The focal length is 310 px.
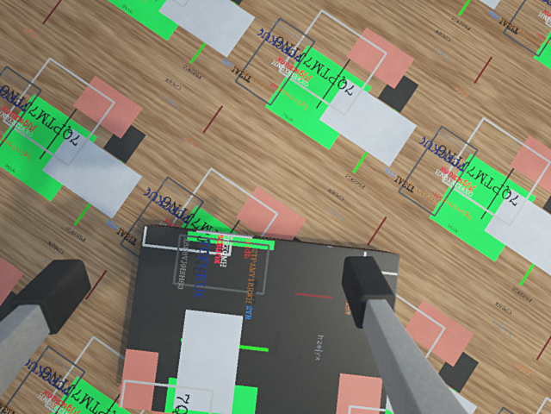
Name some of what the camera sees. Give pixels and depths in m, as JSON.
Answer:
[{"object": "book", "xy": [247, 327], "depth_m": 0.217}]

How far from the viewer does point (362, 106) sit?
0.829 feet

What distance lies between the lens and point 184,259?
0.719 ft

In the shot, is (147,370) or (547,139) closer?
(147,370)

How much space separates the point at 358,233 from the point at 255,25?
7.43 inches

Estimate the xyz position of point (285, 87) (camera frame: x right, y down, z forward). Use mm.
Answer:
(8, -97, 253)

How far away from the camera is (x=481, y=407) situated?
241 mm

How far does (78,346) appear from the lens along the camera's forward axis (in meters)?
0.24

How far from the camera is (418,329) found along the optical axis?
24.4cm

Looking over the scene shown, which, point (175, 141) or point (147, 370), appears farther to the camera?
point (175, 141)

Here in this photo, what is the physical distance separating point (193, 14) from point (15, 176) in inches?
7.60

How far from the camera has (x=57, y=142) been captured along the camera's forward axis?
0.816 feet

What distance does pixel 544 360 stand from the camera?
24.4 centimetres

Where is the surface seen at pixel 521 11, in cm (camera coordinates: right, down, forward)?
(20.4, -16.2, 25.8)

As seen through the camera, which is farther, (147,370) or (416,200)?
(416,200)

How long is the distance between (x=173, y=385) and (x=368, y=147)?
0.23 m

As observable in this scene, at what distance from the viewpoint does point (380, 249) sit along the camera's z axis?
24.7 cm

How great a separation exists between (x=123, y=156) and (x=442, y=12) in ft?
0.94
